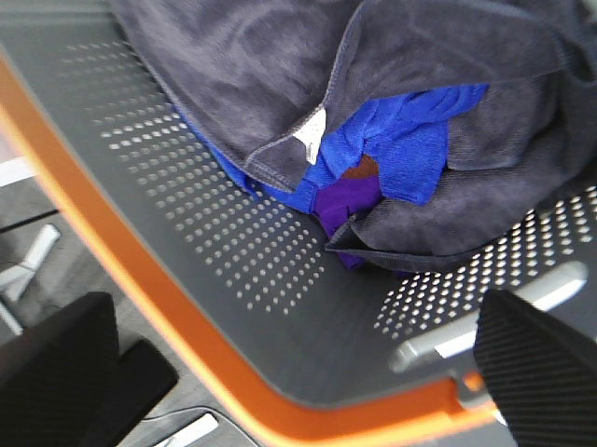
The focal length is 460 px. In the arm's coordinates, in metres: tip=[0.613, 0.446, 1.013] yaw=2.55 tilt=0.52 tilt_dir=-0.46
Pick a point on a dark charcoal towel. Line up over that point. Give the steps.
Dark charcoal towel: at (281, 65)
Going straight down, the gripper lands at: (458, 137)
Error right in the picture ~ -0.121 m
Error up in the picture ~ 0.033 m
Picture right, in the arm's axes = (cos(yaw), sin(yaw)) = (cos(2.55), sin(2.55)) = (-0.830, 0.558)
Picture up, in the arm's axes = (-sin(yaw), cos(yaw)) = (-0.558, -0.830)
Move = error right * picture right + error up * picture up = -0.121 * (-0.830, 0.558) + 0.033 * (-0.558, -0.830) = (0.082, -0.095) m
Target = tip + move = (0.613, 0.446) + (0.082, -0.095) = (0.695, 0.351) m
Length of the move = sqrt(0.082**2 + (-0.095)**2) = 0.125 m
Already lined up (within 0.02 m)? 0.125 >= 0.02, so no
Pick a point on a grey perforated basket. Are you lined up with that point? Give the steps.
Grey perforated basket: at (262, 280)
Going straight down, the gripper lands at: (458, 137)
Error right in the picture ~ -0.109 m
Error up in the picture ~ -0.112 m
Picture right, in the arm's axes = (cos(yaw), sin(yaw)) = (cos(2.55), sin(2.55)) = (-0.830, 0.558)
Picture up, in the arm's axes = (-sin(yaw), cos(yaw)) = (-0.558, -0.830)
Move = error right * picture right + error up * picture up = -0.109 * (-0.830, 0.558) + (-0.112) * (-0.558, -0.830) = (0.153, 0.032) m
Target = tip + move = (0.613, 0.446) + (0.153, 0.032) = (0.766, 0.478) m
Length of the move = sqrt(0.153**2 + 0.032**2) = 0.156 m
Lined up (within 0.02 m)? 0.156 >= 0.02, so no
